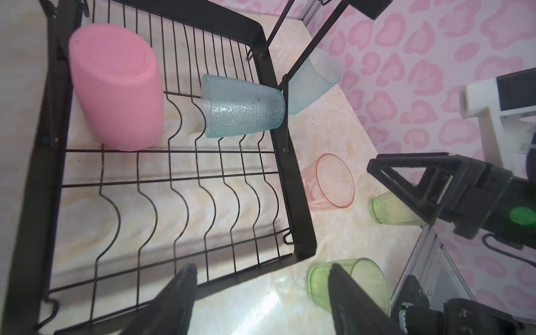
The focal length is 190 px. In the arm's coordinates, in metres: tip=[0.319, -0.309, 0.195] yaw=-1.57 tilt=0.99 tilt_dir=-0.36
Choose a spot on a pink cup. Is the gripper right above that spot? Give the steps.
Pink cup: at (112, 59)
Going straight down, the gripper lands at: (192, 267)
Gap right in the image ≈ -0.105 m
Gap up in the image ≈ 0.145 m
Image right, in the arm's axes = (cos(yaw), sin(yaw)) = (cos(-1.57), sin(-1.57)) = (0.001, -1.000)
Image up, in the arm's axes = (-sin(yaw), cos(yaw)) = (1.000, 0.001)
Move = gap right · image right + gap up · image up = -0.105 · (0.001, -1.000) + 0.145 · (1.000, 0.001) = (0.145, 0.105) m
Target = tip + move = (0.319, -0.309) + (0.145, 0.105) = (0.464, -0.204) m
Distance to move = √(0.145² + 0.105²) = 0.179 m
Lined up (within 0.02 m)? 0.179 ≥ 0.02, so no
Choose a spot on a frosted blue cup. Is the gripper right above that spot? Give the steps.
Frosted blue cup: at (243, 107)
Going straight down, the gripper lands at: (192, 267)
Gap right in the image ≈ 0.023 m
Gap up in the image ≈ 0.177 m
Image right, in the arm's axes = (cos(yaw), sin(yaw)) = (cos(-1.57), sin(-1.57)) = (0.001, -1.000)
Image up, in the arm's axes = (-sin(yaw), cos(yaw)) = (1.000, 0.001)
Move = gap right · image right + gap up · image up = 0.023 · (0.001, -1.000) + 0.177 · (1.000, 0.001) = (0.177, -0.023) m
Target = tip + move = (0.319, -0.309) + (0.177, -0.023) = (0.496, -0.332) m
Distance to move = √(0.177² + (-0.023)²) = 0.178 m
Lined up (within 0.02 m)? 0.178 ≥ 0.02, so no
